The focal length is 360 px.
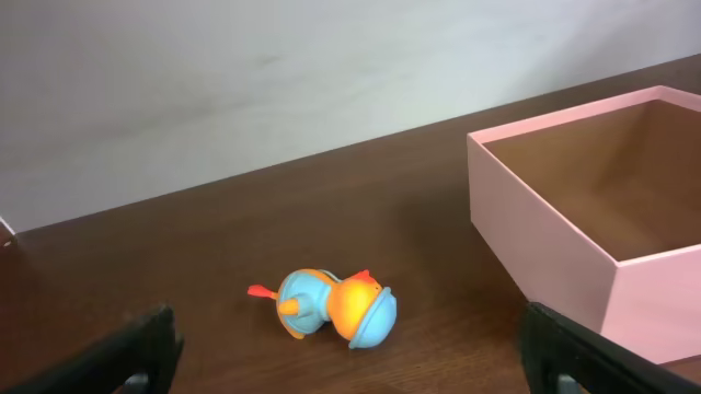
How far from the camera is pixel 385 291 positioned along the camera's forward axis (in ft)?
0.894

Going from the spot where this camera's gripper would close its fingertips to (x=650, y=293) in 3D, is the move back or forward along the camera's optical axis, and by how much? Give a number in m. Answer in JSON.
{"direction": "forward", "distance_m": 0.093}

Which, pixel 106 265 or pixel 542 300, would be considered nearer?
pixel 542 300

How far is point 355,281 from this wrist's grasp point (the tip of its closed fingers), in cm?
18.6

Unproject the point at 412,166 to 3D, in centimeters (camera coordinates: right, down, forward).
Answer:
(8.6, -4.5, 51.0)

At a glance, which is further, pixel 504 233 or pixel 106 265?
pixel 106 265

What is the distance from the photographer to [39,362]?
0.347 metres

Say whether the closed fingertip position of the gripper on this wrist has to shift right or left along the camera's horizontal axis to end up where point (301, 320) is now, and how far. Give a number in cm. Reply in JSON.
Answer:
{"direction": "left", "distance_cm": 3.9}

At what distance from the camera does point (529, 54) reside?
1.958 ft

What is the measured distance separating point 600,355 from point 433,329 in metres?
0.227

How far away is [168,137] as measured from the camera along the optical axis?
58.5cm

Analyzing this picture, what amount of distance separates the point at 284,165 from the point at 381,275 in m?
0.338

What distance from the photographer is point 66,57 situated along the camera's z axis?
0.511 m

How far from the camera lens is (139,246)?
497mm

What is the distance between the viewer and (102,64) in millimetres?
522

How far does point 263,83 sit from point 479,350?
0.485 m

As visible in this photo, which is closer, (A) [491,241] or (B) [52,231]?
(A) [491,241]

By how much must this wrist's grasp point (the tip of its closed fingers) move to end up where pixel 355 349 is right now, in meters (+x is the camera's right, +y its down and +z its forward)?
(0.003, 0.086, 0.185)

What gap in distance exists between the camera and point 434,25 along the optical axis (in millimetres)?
556

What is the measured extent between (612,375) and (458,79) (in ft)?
1.979

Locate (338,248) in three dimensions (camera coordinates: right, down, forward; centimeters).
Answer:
(-1.5, 5.6, 39.1)

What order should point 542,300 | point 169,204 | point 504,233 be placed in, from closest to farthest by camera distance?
point 542,300, point 504,233, point 169,204

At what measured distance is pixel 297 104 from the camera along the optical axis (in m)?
0.587

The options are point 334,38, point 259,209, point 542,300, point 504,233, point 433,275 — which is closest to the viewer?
point 542,300

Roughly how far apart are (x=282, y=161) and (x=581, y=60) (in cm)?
55.2

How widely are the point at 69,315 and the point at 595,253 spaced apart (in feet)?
1.677

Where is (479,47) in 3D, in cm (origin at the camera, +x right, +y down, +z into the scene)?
(20.8, -24.7, 58.1)
